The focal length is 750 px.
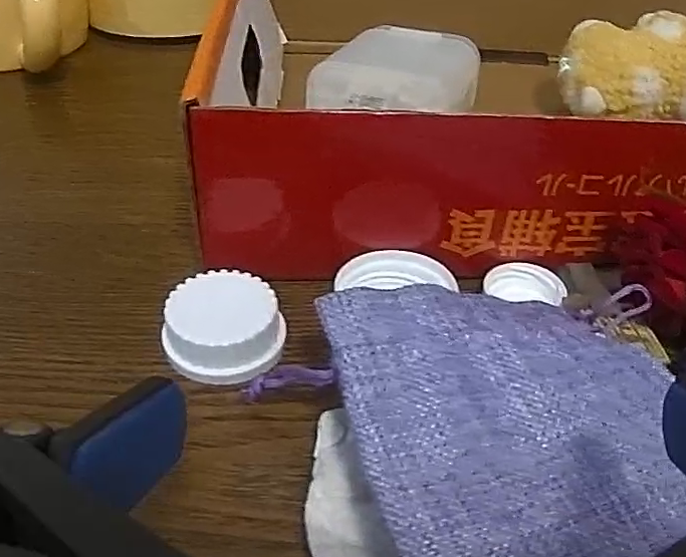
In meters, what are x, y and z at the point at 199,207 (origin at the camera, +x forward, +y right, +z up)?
(0.254, -0.049, 0.024)

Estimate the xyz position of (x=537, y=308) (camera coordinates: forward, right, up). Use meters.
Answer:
(0.239, 0.063, -0.010)

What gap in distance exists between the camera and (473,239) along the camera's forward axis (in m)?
0.27

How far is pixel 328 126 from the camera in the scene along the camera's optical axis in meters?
0.23

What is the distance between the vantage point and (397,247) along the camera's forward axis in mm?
266

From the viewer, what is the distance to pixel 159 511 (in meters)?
0.20

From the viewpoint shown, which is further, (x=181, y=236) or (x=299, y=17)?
(x=299, y=17)

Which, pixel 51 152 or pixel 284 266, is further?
pixel 51 152

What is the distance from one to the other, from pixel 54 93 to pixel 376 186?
0.24 metres

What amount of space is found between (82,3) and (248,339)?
0.32 meters

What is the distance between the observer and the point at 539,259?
0.897 feet

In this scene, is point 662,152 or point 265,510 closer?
point 265,510

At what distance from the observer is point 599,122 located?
234 mm

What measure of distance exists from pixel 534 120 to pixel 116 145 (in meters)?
0.21

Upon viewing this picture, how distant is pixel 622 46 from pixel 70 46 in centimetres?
33.6

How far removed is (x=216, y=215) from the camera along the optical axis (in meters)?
0.26

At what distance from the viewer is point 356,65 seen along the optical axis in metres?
0.33
